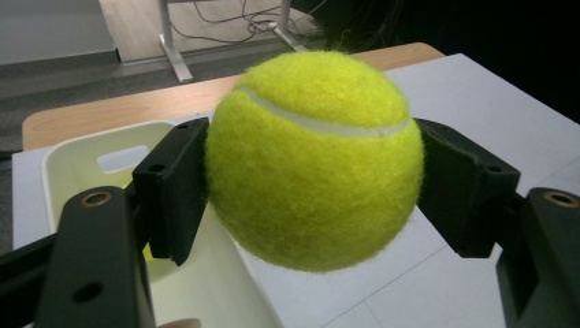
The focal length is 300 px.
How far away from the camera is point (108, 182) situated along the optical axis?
0.258 metres

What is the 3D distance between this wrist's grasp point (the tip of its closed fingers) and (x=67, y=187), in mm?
213

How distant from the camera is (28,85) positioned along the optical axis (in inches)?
55.71

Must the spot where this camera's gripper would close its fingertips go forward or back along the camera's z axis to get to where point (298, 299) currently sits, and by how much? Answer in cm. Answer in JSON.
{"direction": "forward", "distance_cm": 14.7}

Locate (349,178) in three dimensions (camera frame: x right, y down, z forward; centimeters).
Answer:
(1.5, 0.4, 7.6)

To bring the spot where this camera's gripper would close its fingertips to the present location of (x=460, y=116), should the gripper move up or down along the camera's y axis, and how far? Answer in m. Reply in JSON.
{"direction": "up", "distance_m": 0.074}

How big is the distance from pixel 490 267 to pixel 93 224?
36.3 centimetres

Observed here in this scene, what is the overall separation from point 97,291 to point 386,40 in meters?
1.783

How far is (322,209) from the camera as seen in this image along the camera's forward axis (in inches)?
3.04

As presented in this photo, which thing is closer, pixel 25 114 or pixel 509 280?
pixel 509 280

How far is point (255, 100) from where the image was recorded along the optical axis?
8.2cm

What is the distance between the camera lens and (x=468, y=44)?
1.349m

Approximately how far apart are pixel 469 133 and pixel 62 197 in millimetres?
517

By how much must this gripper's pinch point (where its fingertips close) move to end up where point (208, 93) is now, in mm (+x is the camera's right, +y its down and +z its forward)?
(-134, -108, 365)

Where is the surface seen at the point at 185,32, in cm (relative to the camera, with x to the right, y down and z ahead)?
(-69.8, -88.3, 197.2)

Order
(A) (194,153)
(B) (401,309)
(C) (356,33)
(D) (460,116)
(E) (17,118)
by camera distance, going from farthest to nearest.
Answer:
(C) (356,33) → (E) (17,118) → (D) (460,116) → (B) (401,309) → (A) (194,153)

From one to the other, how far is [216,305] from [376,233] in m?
0.205

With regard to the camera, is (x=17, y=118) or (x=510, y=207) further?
(x=17, y=118)

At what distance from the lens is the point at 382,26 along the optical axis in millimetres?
1575

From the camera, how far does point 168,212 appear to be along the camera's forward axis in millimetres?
77

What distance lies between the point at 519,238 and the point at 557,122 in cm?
62.5

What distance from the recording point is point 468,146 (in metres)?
0.086

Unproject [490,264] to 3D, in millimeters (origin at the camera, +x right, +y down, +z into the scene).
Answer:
(211, 106, 310)

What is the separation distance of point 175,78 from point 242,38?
0.640m

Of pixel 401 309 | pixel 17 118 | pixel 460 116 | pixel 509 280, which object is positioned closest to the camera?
pixel 509 280

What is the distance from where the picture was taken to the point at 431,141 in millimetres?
96

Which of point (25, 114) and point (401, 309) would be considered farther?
point (25, 114)
